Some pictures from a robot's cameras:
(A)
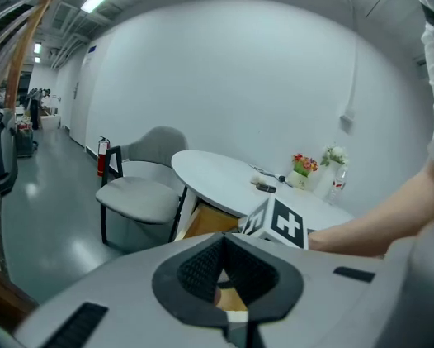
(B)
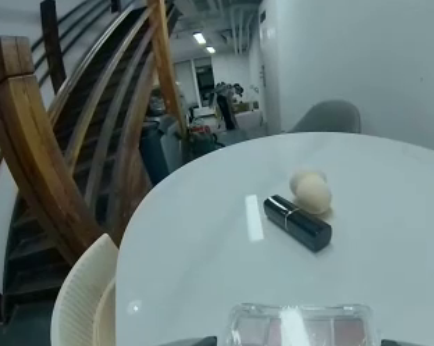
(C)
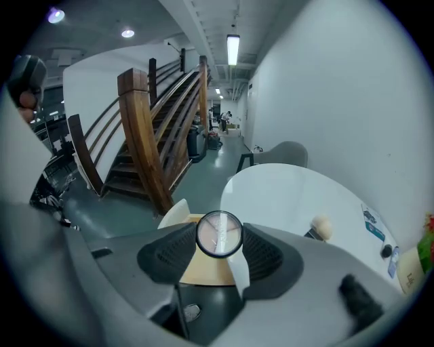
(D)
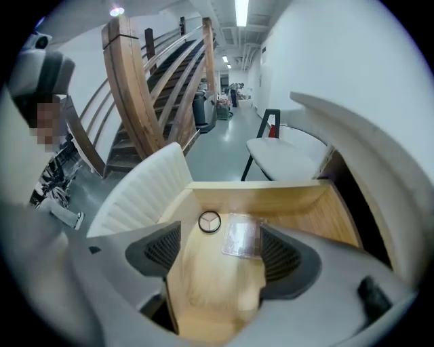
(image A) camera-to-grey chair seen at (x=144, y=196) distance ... 646 millimeters
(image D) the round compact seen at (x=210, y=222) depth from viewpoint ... 207 millimeters
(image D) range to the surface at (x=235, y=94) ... 3624 millimeters
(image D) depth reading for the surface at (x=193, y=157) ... 1326 millimeters
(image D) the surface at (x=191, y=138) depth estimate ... 1505 millimeters
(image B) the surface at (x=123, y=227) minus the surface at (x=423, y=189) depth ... 1248 millimeters
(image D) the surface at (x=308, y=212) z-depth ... 197 millimeters
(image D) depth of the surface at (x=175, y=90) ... 778 millimeters
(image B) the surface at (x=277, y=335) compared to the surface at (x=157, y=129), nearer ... the surface at (x=277, y=335)
